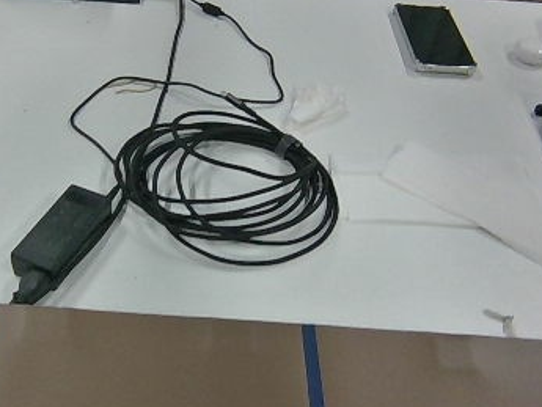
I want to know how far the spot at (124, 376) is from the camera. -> ~19.5 inches
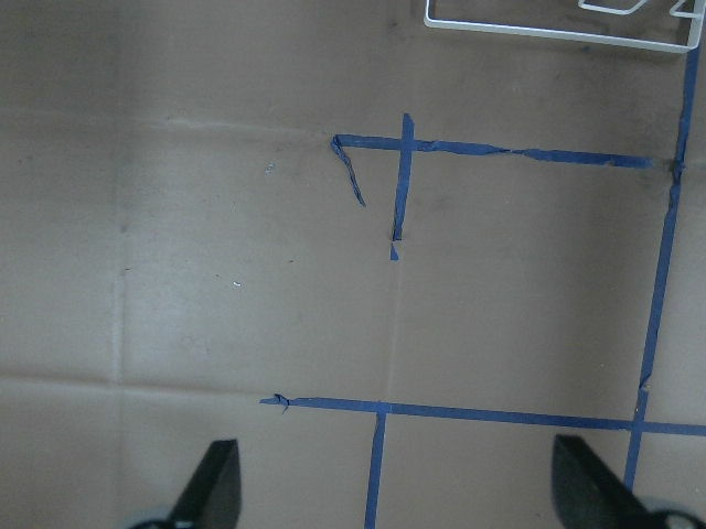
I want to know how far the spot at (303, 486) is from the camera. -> ~19.3 inches
